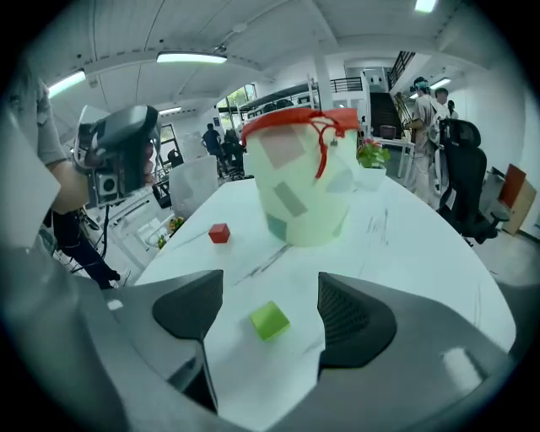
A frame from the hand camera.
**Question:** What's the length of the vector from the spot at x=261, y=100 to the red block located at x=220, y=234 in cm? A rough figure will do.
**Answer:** 357 cm

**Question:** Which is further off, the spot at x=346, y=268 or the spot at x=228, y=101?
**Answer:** The spot at x=228, y=101

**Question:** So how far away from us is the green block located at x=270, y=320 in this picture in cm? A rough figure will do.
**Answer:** 10 cm

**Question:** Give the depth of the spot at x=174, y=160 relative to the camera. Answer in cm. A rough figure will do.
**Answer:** 170 cm

